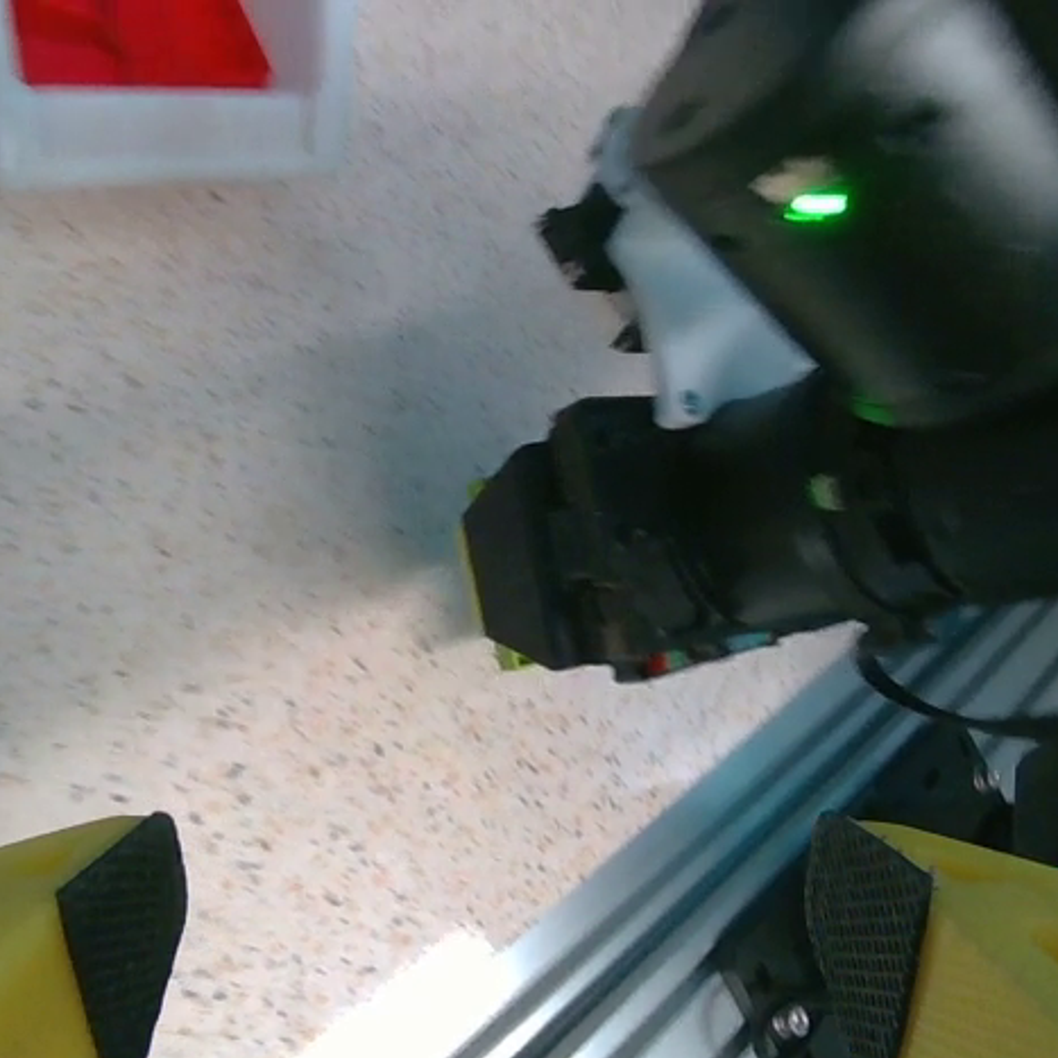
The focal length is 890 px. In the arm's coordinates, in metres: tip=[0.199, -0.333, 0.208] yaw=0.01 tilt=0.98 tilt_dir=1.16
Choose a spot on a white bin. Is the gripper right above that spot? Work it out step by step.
White bin: pixel (48, 137)
Where the gripper would land: (142, 882)
Gap right in the picture ≈ -0.067 m
Gap up in the picture ≈ 0.207 m
Picture right, in the arm's axes = (cos(yaw), sin(yaw)) = (cos(0.01), sin(0.01)) = (1.000, 0.010)
Picture up, in the arm's axes = (-sin(yaw), cos(yaw)) = (-0.010, 1.000)
Move = gap right * picture right + gap up * picture up = -0.067 * (1.000, 0.010) + 0.207 * (-0.010, 1.000) = (-0.069, 0.206) m
Goal = tip + move = (0.199, -0.333) + (-0.069, 0.206) = (0.130, -0.127) m
Distance to move = sqrt((-0.069)^2 + 0.206^2) = 0.217 m
Lined up (within 0.02 m)? 0.217 >= 0.02, so no
